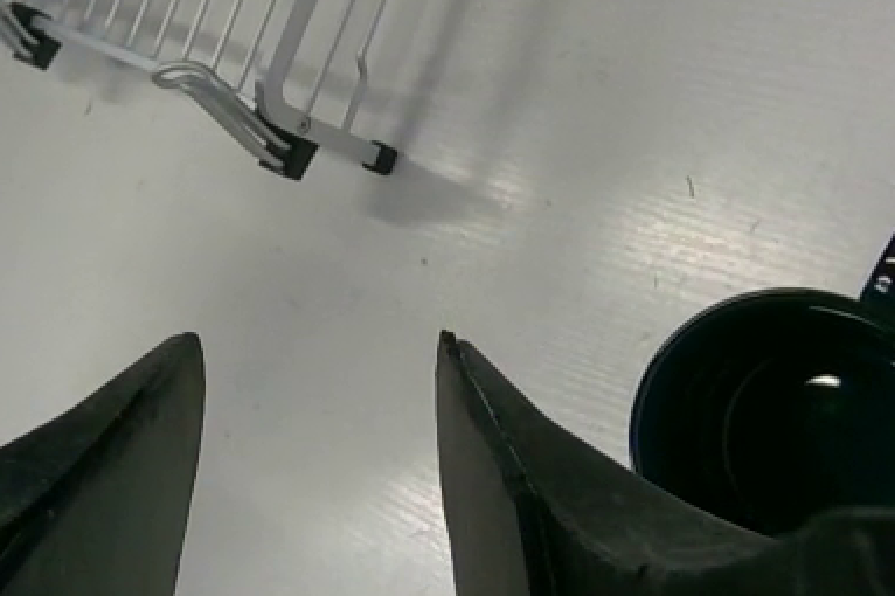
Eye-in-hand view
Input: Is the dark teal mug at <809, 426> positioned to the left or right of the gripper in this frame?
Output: right
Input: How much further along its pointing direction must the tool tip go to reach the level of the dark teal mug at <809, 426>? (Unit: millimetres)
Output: approx. 75 millimeters
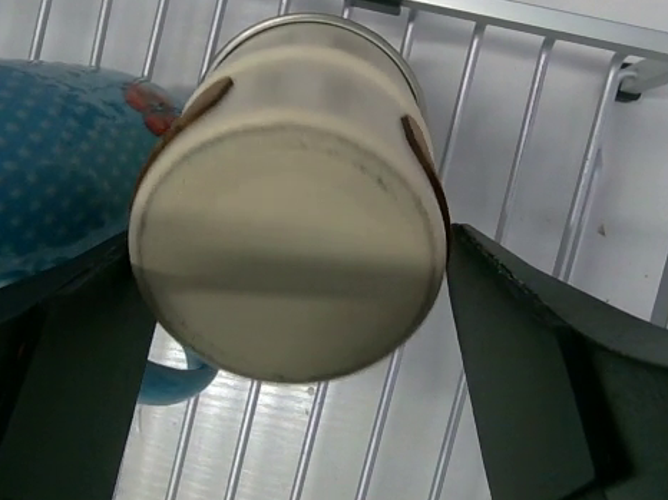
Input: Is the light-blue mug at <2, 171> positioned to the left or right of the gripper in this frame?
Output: left
